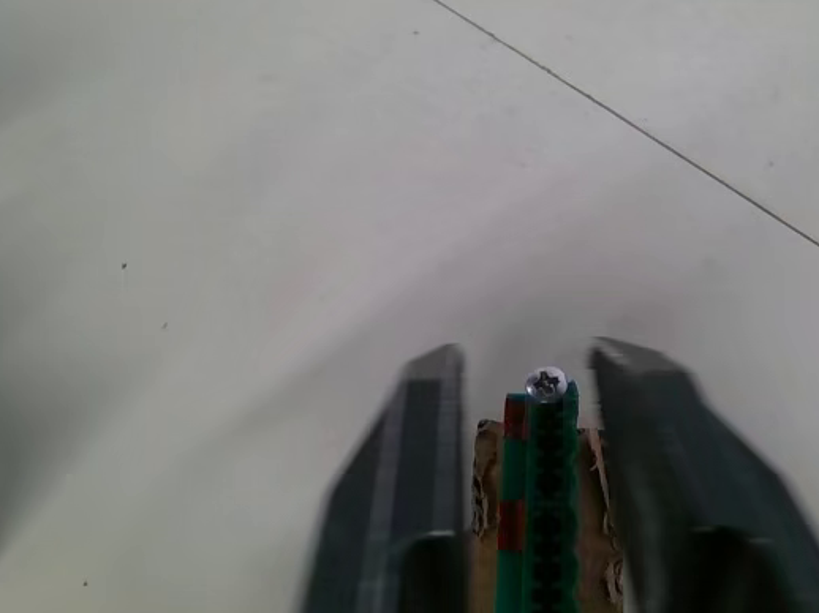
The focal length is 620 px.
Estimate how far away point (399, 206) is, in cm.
16.2
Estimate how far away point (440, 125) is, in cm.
17.7
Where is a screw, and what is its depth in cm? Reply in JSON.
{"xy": [546, 383], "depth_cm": 11.2}
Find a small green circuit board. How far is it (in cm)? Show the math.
Location: (536, 567)
Opposite edges: (498, 533), (576, 533)
Size in pixels = 576 - 498 = 78 px
Physical size ≈ 1.2 cm
Depth = focal length · physical size / size in pixels = 620 · 1.2 / 78 = 9.5 cm
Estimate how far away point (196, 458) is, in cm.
12.8
